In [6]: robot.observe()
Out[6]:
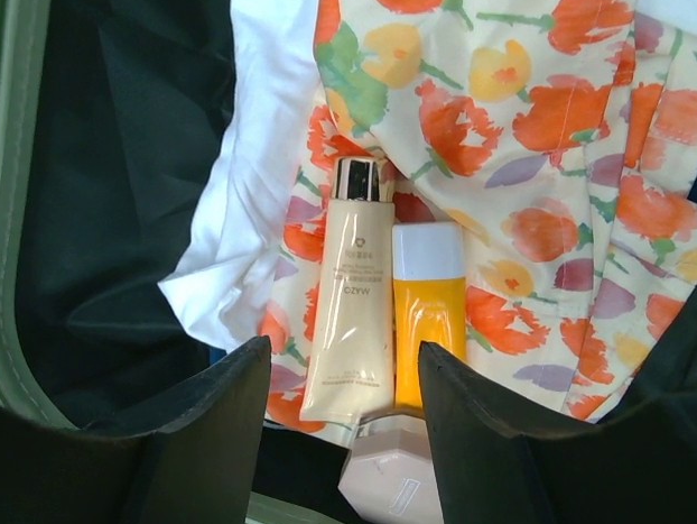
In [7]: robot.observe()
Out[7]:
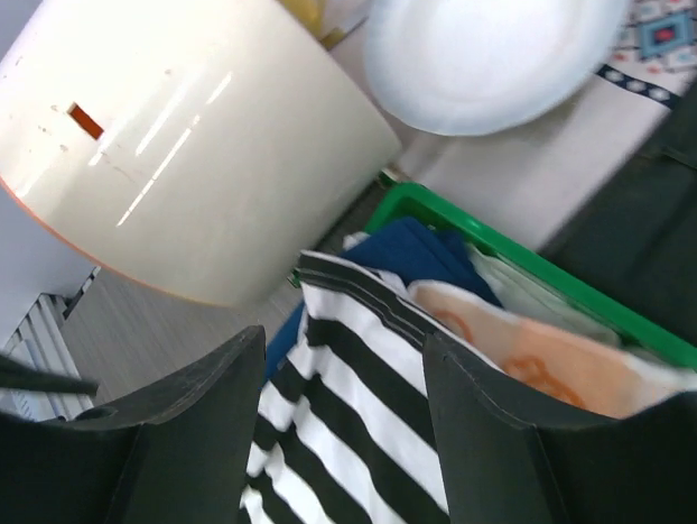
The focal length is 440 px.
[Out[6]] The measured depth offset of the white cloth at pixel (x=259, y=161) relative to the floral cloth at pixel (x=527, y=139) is 3.4cm.
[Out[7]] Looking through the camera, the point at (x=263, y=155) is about 24.8cm away.
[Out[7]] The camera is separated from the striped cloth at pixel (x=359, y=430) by 25.5cm.
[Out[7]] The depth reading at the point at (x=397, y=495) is 23.5cm.
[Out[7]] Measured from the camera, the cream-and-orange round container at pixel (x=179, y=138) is 22.6cm away.
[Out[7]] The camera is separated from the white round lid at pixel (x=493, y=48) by 34.9cm.
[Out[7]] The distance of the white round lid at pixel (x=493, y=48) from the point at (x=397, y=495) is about 33.0cm.
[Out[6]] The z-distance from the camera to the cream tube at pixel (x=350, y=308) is 22.2cm.
